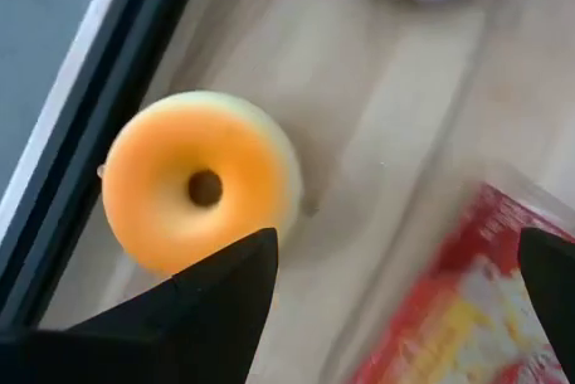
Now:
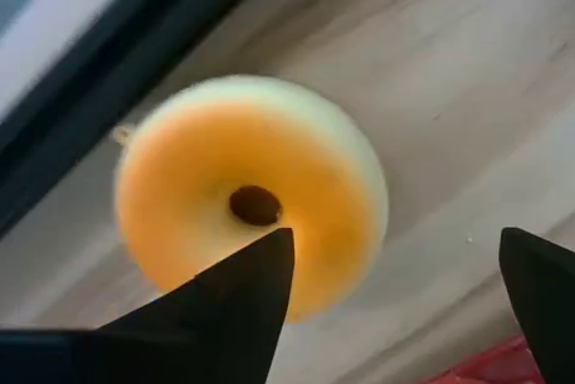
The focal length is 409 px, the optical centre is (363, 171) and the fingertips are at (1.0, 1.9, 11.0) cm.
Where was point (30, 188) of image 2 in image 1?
[54, 232]
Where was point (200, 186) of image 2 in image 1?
[162, 181]
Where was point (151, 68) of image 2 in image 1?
[113, 117]
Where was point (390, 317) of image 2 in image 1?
[352, 264]
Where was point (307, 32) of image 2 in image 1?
[209, 58]
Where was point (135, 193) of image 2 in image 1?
[117, 199]
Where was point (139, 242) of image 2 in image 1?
[128, 240]
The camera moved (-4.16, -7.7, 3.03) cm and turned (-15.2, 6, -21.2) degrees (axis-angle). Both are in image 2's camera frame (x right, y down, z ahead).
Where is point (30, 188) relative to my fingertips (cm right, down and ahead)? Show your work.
Match in image 1: (54, 232)
Lens distortion: small
With the camera's turn undone = (54, 232) rotated by (15.2, -6, 21.2) degrees = (-12, -14)
Parallax in y = -14 − 188 = -202 px
Pixels from centre = -14 − 171 = -185 px
Depth = (focal length × move down − pixels from centre × move ahead) ÷ parallax = (409 × (-7.7) − (-185) × 3.03) ÷ (-202) = (-3149.3 − (-560.55)) ÷ (-202) = -2588.75 ÷ (-202) = 12.8 cm
Right of the camera ≈ -10.6 cm
Down from the camera ≈ 0.5 cm
From the fingertips = (right, down, depth) − fingertips = (-10.6, 0.5, 12.8) − (1.0, 1.9, 11.0) = (-11.6, -1.4, 1.8) cm
Between the fingers? no
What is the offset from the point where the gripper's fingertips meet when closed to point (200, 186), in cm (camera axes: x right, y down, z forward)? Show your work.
Match in image 1: (162, 181)
Lens distortion: small
With the camera's turn undone = (162, 181) rotated by (15.2, -6, 21.2) degrees = (126, -22)
Parallax in y = -22 − 186 = -208 px
Pixels from centre = -22 − 171 = -193 px
Depth = (focal length × move down − pixels from centre × move ahead) ÷ parallax = (409 × (-7.7) − (-193) × 3.03) ÷ (-208) = (-3149.3 − (-584.79)) ÷ (-208) = -2564.51 ÷ (-208) = 12.3 cm
Right of the camera = (x − centre x) × depth ÷ focal length = (200 − 363) × 12.3 ÷ 409 = -4.9 cm
Down from the camera = (y − centre y) × depth ÷ focal length = (186 − 171) × 12.3 ÷ 409 = 0.5 cm
From the fingertips = (right, down, depth) − fingertips = (-4.9, 0.5, 12.3) − (1.0, 1.9, 11.0) = (-5.9, -1.4, 1.3) cm
Between the fingers? no
